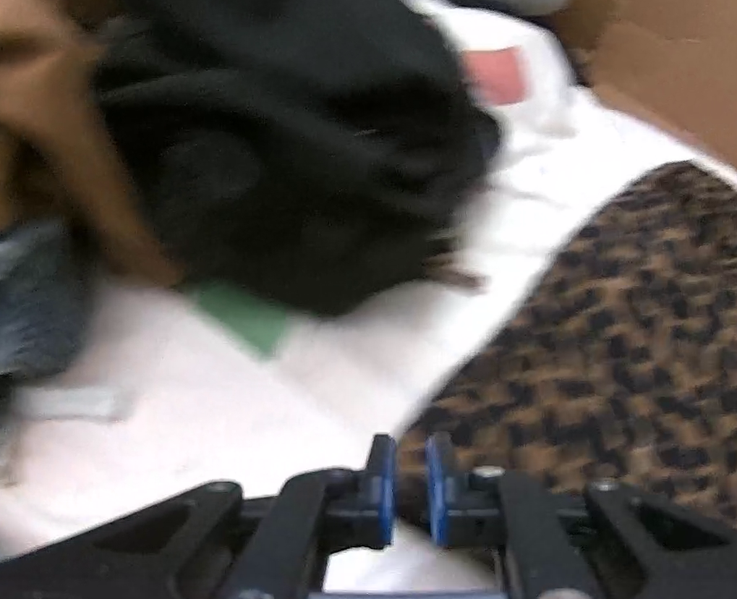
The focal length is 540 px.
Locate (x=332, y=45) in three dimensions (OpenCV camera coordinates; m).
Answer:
(-0.017, -0.107, 0.207)

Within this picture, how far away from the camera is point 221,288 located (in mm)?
236

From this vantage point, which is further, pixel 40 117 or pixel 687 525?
pixel 40 117

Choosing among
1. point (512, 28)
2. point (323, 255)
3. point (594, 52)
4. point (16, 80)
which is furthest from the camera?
point (594, 52)

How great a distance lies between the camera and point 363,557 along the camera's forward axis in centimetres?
17.8

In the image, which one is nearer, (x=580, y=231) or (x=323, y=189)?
(x=323, y=189)

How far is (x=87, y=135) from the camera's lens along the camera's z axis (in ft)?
0.56

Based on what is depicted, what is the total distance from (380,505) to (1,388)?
0.18 meters

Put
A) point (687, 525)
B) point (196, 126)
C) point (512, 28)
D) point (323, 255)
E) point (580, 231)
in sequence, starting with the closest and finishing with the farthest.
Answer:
point (687, 525) < point (196, 126) < point (323, 255) < point (580, 231) < point (512, 28)

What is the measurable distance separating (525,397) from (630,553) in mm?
160

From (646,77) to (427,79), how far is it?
48.1cm

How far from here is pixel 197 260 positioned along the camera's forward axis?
0.22 metres

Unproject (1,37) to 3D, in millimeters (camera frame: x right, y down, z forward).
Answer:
(-128, -90, 134)

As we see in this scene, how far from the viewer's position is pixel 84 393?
0.651 feet

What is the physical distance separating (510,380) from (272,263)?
0.377 ft

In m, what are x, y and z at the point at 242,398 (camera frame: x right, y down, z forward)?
(-0.051, 0.040, 0.210)

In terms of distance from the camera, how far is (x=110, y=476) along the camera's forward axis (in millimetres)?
182

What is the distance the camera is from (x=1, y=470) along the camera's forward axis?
0.565ft

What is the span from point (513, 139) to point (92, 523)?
34.6 cm

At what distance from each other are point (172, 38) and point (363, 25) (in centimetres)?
8.9

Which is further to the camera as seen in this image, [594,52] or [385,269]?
[594,52]

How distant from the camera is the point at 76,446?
0.19 meters

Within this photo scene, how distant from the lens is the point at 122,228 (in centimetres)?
20.5
